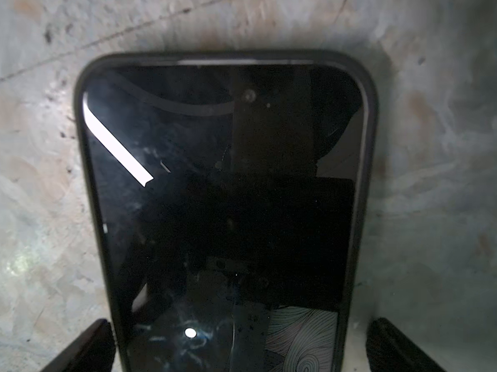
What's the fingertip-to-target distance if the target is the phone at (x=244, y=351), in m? Approximately 0.006 m.
